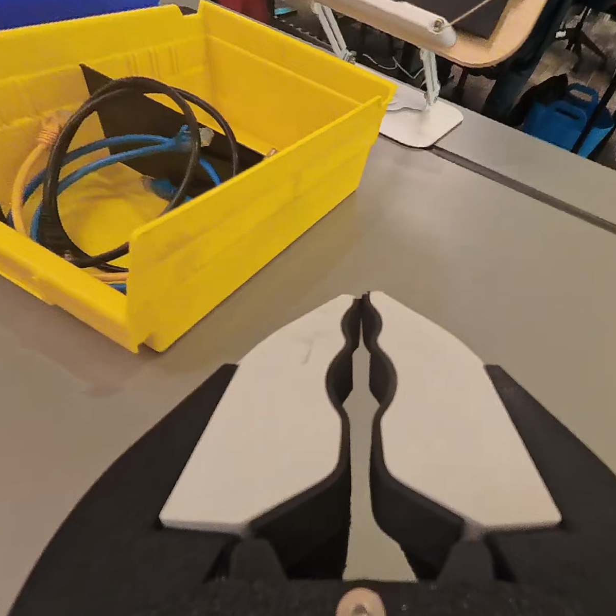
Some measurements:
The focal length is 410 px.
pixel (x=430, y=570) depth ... 7.8 inches.
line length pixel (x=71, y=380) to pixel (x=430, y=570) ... 8.9 inches.
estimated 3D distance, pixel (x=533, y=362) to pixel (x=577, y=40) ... 165.7 inches.
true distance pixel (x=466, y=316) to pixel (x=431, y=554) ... 11.2 inches.
